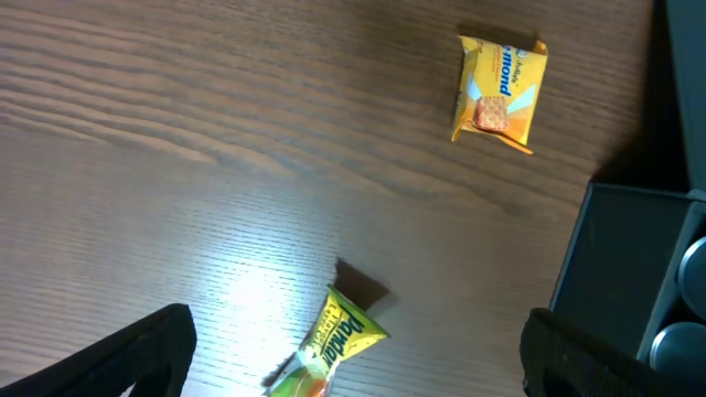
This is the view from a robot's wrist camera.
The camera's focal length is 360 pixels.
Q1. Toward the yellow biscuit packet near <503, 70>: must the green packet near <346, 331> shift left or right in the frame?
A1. Right

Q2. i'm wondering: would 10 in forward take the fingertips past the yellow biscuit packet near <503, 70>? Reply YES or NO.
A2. YES

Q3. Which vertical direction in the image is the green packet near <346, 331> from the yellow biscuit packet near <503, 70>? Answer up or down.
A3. Down

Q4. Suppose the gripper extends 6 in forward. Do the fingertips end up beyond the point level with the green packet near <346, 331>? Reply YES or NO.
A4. YES

